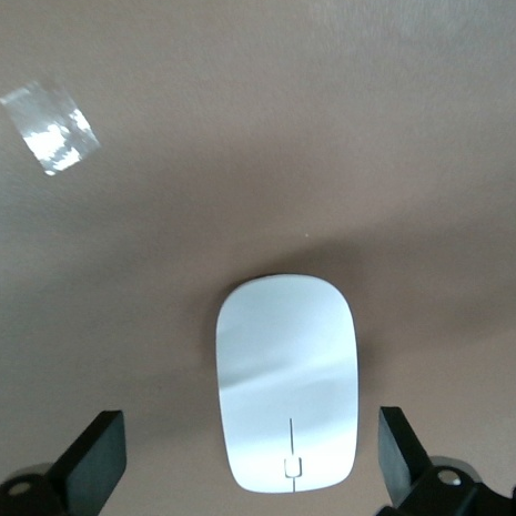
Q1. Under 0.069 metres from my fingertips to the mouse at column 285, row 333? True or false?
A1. true

